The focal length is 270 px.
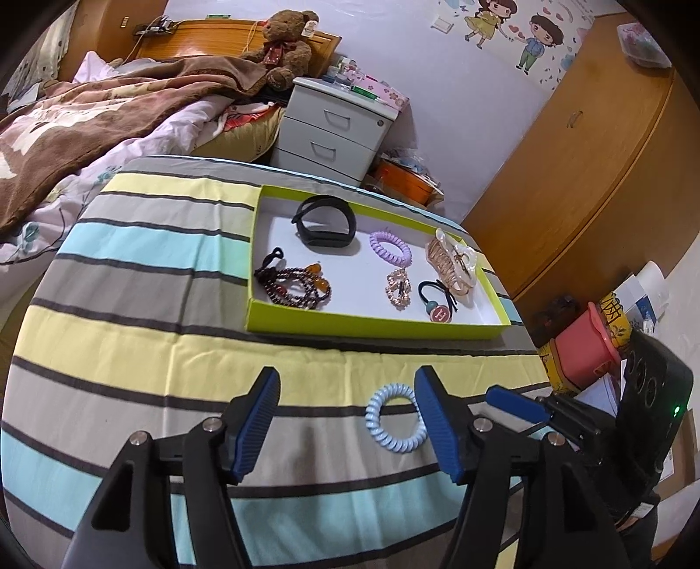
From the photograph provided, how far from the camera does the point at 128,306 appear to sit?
0.15m

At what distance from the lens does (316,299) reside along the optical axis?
0.21 metres

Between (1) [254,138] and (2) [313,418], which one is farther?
(1) [254,138]

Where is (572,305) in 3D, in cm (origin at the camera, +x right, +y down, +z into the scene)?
(76.2, 1.5, 66.8)

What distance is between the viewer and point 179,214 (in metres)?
0.22

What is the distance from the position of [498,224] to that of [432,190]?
0.35 meters

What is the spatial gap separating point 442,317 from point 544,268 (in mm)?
671

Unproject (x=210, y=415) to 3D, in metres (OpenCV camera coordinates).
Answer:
(-0.080, 0.067, 0.134)

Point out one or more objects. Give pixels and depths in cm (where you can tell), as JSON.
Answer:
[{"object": "purple coil tie", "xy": [390, 247]}, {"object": "grey nightstand", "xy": [336, 127], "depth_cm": 83.3}, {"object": "black band", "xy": [325, 223]}, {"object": "pink charm", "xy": [440, 316]}, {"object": "gold clip", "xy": [398, 289], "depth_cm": 26.8}, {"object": "brown blanket", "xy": [88, 114]}]

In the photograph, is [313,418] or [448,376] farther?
[448,376]

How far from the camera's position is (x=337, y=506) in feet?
0.42

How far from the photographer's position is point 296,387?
0.17m

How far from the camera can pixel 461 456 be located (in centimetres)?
6.5

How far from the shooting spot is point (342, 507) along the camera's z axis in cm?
12.8

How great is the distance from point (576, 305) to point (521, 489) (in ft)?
2.66

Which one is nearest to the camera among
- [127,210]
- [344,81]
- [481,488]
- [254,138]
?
[481,488]

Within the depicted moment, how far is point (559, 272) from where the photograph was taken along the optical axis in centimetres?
63.8

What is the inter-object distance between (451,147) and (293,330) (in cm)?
141.5
